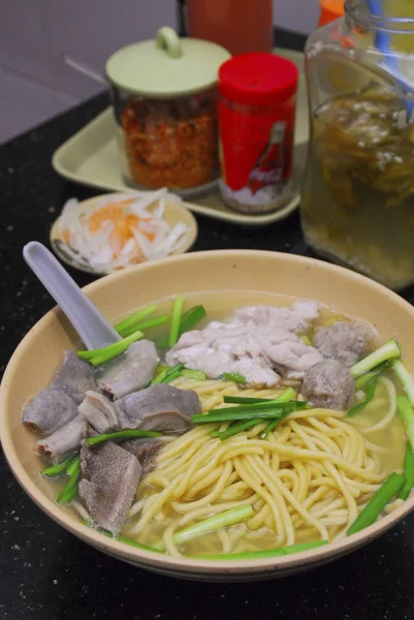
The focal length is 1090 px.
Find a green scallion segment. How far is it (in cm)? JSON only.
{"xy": [264, 552], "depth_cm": 50.3}
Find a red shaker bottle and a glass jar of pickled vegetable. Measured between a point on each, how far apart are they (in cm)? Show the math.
Red shaker bottle: at (256, 131), depth ≈ 70.4 cm
Glass jar of pickled vegetable: at (166, 112), depth ≈ 73.0 cm
Gap in the image plane ≈ 6.1 cm
Depth gap = 73.0 - 70.4 = 2.6 cm
Straight-line distance = sqrt(gap in the image plane^2 + depth gap^2) = sqrt(6.1^2 + 2.6^2) = 6.6 cm
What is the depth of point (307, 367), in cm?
58.9
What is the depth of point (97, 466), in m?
0.54
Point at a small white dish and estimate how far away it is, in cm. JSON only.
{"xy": [91, 204], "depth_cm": 73.3}
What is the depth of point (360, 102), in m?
0.66
